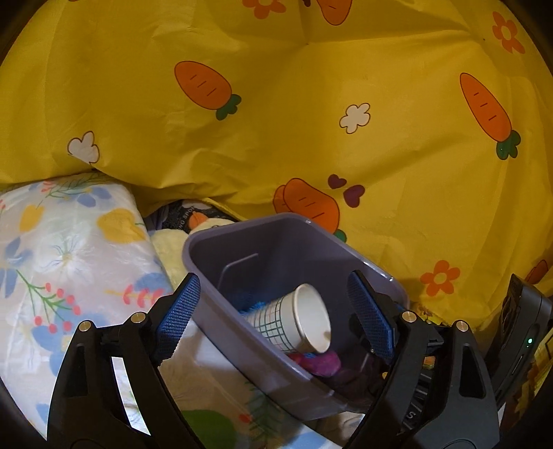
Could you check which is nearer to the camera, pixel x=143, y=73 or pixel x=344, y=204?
Pixel x=143, y=73

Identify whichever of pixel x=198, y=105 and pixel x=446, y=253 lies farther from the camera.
Pixel x=198, y=105

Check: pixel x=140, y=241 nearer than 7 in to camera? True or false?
False

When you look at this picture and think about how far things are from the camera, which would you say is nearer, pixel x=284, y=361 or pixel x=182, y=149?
Pixel x=284, y=361

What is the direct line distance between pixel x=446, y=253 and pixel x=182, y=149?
Roughly 22.3 in

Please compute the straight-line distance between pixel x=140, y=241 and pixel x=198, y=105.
Roughly 11.1 in

